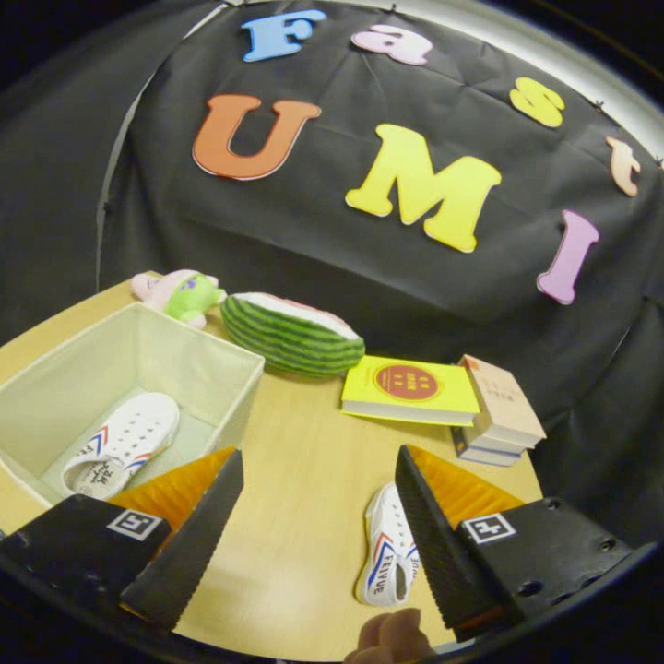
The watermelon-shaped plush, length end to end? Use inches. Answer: 11 inches, roughly.
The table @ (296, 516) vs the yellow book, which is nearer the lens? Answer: The table is closest.
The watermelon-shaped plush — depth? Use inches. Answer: It's about 20 inches away.
